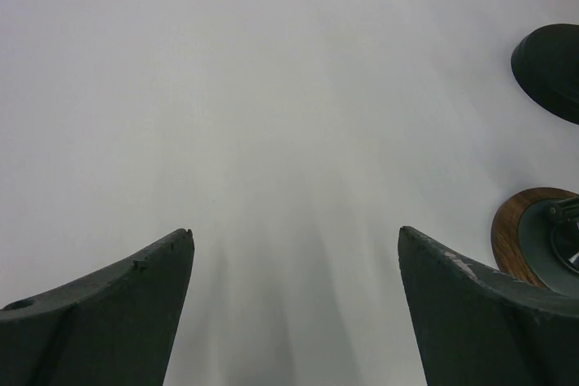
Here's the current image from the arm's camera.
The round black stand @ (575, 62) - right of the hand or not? Yes
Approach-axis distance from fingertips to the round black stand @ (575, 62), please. 18.1 centimeters.
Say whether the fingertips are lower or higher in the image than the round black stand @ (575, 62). Lower.
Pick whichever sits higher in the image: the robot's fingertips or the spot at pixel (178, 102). The spot at pixel (178, 102).
